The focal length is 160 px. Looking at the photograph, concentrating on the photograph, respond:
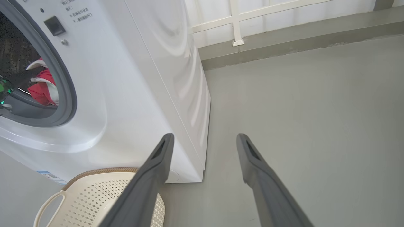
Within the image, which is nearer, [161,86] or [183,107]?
[161,86]

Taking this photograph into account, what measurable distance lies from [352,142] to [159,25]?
1.981ft

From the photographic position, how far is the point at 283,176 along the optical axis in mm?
432

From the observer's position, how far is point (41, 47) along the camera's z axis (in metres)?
0.23

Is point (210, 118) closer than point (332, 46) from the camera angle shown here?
Yes

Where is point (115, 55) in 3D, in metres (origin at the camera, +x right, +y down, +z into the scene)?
(-0.117, -0.079, 0.215)

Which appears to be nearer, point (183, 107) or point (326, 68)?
point (183, 107)

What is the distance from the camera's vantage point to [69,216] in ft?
1.32

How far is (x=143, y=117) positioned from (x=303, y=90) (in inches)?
26.63

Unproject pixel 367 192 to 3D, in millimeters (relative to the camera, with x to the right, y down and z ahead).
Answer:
(399, 188, 348)

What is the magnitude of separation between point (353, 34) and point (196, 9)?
90.8cm

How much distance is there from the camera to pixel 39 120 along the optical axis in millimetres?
357

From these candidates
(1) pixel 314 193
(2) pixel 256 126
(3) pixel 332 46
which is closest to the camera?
(1) pixel 314 193

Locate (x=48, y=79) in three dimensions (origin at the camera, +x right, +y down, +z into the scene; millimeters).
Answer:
(-347, -77, 348)

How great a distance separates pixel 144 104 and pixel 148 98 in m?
0.02

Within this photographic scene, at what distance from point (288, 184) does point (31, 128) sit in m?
0.69

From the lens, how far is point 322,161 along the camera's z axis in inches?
17.12

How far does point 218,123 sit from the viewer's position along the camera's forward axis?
663 mm

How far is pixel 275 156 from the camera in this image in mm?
485

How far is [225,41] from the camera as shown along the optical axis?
1177mm

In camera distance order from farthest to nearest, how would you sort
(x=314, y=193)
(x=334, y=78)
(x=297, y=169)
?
(x=334, y=78) → (x=297, y=169) → (x=314, y=193)

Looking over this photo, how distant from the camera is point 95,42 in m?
0.21

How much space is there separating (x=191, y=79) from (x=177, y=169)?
0.27 m
